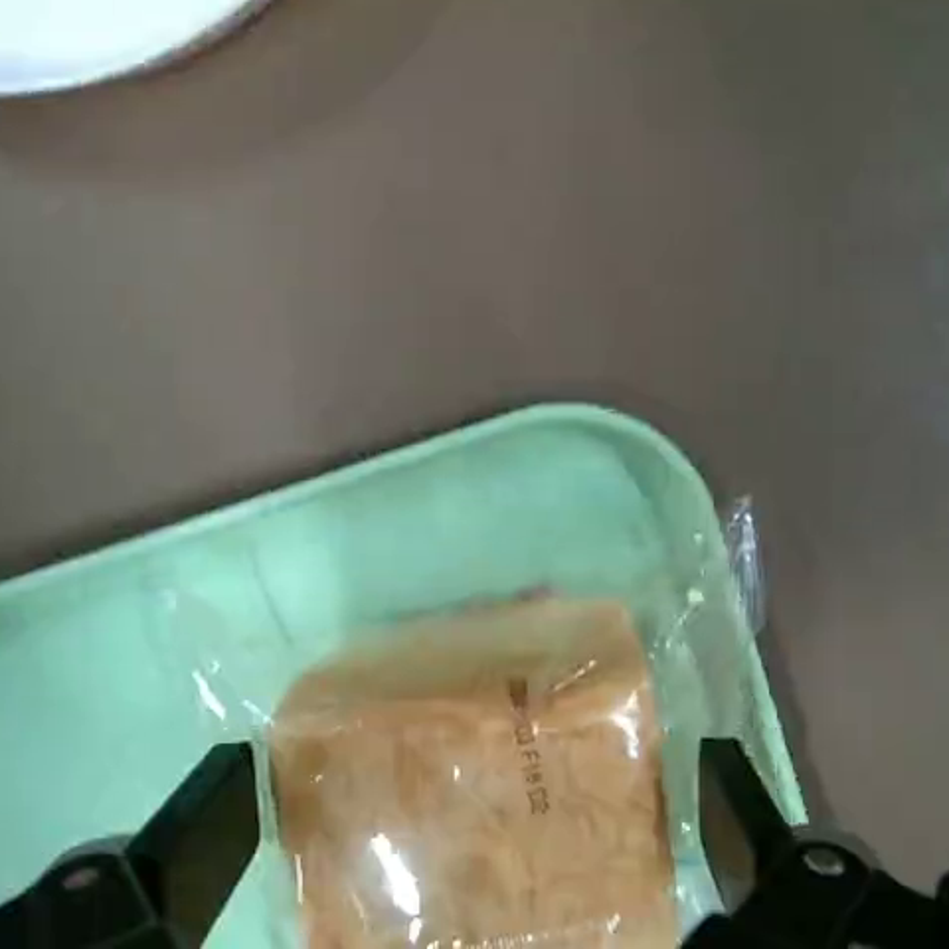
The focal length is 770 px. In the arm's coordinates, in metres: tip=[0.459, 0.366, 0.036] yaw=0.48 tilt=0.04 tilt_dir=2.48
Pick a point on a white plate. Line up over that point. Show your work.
White plate: at (50, 40)
Going straight down, the gripper lands at: (484, 746)
Offset right in the picture ≈ -0.091 m
Offset up in the picture ≈ 0.148 m
Picture right, in the arm's axes = (cos(yaw), sin(yaw)) = (cos(0.48), sin(0.48)) = (0.887, 0.462)
Picture up, in the arm's axes = (-sin(yaw), cos(yaw)) = (-0.462, 0.887)
Move = offset right × picture right + offset up × picture up = -0.091 × (0.887, 0.462) + 0.148 × (-0.462, 0.887) = (-0.149, 0.089) m
Goal = tip + move = (0.459, 0.366) + (-0.149, 0.089) = (0.310, 0.455) m
Length of the move = √((-0.149)² + 0.089²) = 0.174 m
Lined up already (within 0.02 m)? 0.174 ≥ 0.02, so no
